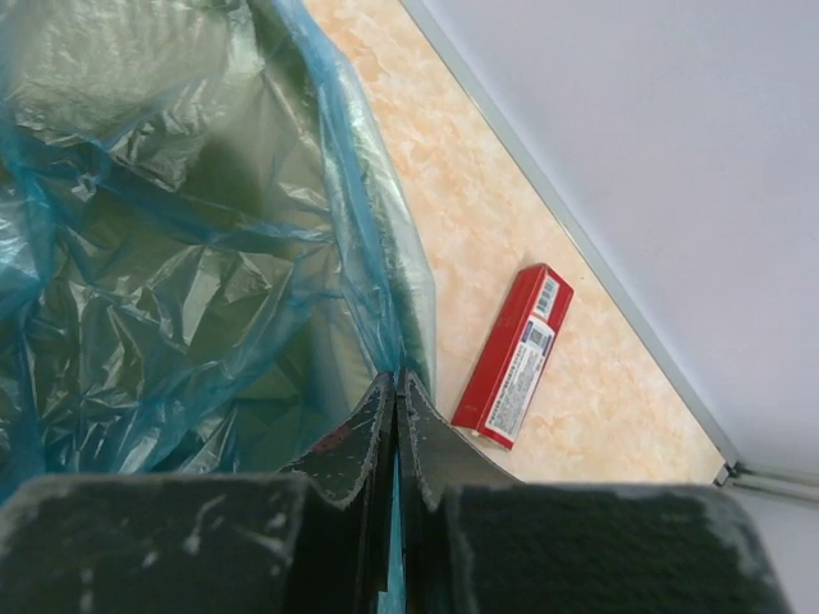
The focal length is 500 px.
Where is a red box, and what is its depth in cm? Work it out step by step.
Position in the image: (493, 406)
Endpoints: (488, 339), (544, 364)
Apparent size = sqrt((544 - 488)**2 + (364 - 339)**2) = 61 px
True size ~ 6.0 cm
Depth = focal length * true size / apparent size = 500 * 6.0 / 61 = 49.2 cm
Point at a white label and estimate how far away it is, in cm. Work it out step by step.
Position in the image: (518, 384)
Endpoints: (499, 433), (542, 322)
Apparent size = sqrt((542 - 499)**2 + (433 - 322)**2) = 119 px
True size ~ 11.8 cm
Depth = focal length * true size / apparent size = 500 * 11.8 / 119 = 49.6 cm
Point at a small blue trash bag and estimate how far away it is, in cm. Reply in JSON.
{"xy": [214, 271], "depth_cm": 21.6}
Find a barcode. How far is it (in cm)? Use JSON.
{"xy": [550, 288], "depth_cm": 51.1}
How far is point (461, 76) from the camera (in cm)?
55.7
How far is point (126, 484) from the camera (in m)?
0.03
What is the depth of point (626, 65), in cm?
44.8
